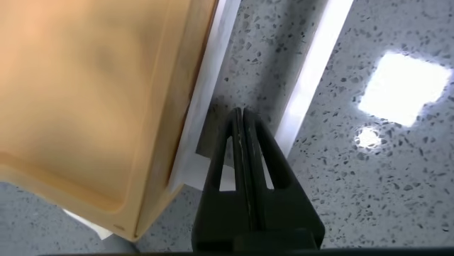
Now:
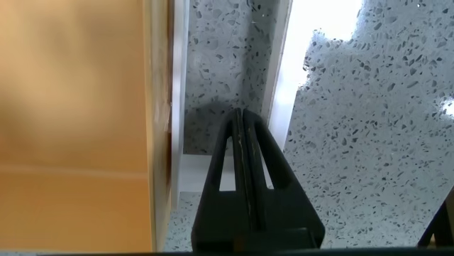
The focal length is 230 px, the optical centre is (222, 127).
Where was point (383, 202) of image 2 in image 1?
out of view
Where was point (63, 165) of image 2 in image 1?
hidden
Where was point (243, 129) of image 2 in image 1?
on the gripper
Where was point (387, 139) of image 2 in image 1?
out of view
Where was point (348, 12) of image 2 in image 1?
out of view
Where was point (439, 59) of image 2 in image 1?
out of view
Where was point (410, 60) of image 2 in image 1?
out of view
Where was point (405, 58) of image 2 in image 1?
out of view
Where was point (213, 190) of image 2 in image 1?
on the gripper
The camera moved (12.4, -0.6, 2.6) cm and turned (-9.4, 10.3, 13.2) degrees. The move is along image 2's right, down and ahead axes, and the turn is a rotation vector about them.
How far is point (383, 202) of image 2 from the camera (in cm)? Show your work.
Match in image 1: out of view, so can't triangulate
Estimated depth ≈ 17.5 cm
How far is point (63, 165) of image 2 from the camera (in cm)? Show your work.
Match in image 1: hidden, so can't triangulate
Estimated depth ≈ 16.6 cm
